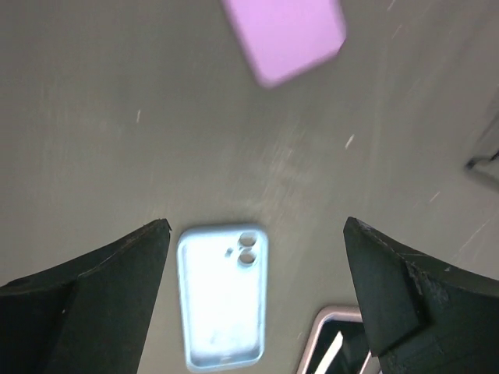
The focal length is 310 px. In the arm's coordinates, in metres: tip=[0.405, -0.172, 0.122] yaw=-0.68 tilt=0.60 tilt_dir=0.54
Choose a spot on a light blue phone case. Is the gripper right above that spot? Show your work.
Light blue phone case: at (221, 259)
Spot straight below the gripper: (227, 172)
Error right in the image ≈ -0.008 m
Error up in the image ≈ -0.079 m
Image right, in the arm's axes = (cos(yaw), sin(yaw)) = (cos(-0.68), sin(-0.68)) = (0.778, -0.629)
Image up, in the arm's axes = (-sin(yaw), cos(yaw)) = (0.629, 0.778)
Move = error right × image right + error up × image up = -0.008 × (0.778, -0.629) + (-0.079) × (0.629, 0.778) = (-0.056, -0.056) m
New position = tip + move = (0.405, -0.172) + (-0.056, -0.056) = (0.349, -0.228) m
Length of the move = √((-0.056)² + (-0.056)²) = 0.079 m
Lined up (within 0.02 m)? 0.079 ≥ 0.02, so no
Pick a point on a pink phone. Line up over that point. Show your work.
Pink phone: at (286, 37)
Spot straight below the gripper: (227, 172)
Error right in the image ≈ 0.045 m
Error up in the image ≈ 0.099 m
Image right, in the arm's axes = (cos(yaw), sin(yaw)) = (cos(-0.68), sin(-0.68)) = (0.778, -0.629)
Image up, in the arm's axes = (-sin(yaw), cos(yaw)) = (0.629, 0.778)
Move = error right × image right + error up × image up = 0.045 × (0.778, -0.629) + 0.099 × (0.629, 0.778) = (0.097, 0.049) m
New position = tip + move = (0.405, -0.172) + (0.097, 0.049) = (0.502, -0.123) m
Length of the move = √(0.097² + 0.049²) = 0.109 m
Lined up already (within 0.02 m)? 0.109 ≥ 0.02, so no
